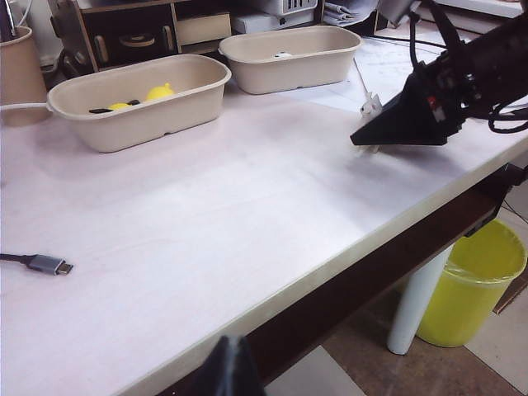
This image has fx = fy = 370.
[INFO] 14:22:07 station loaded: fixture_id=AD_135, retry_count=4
Query: In this wrist-cam shot, is the point @ (370, 106) on the left or the right side of the fingers?
Result: right
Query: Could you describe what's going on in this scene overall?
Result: A pale tabletop holds two beige tubs, a cable and some items along the back, while a black robotic gripper reaches in from the right near a small whitish object. Below the table edge there are a white leg and a bin on a tiled floor.
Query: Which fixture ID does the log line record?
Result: AD_135
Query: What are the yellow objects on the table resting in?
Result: The yellow objects are in the left beige tub.
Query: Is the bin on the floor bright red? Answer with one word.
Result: No
Query: Please estimate how far the point @ (370, 106) lies ahead of the gripper tips along its pointing axis. I need it in centimeters. A rough figure will do. Leave out the unit.
Result: 28
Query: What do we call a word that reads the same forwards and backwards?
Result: A word that reads the same in both directions is called a palindrome.
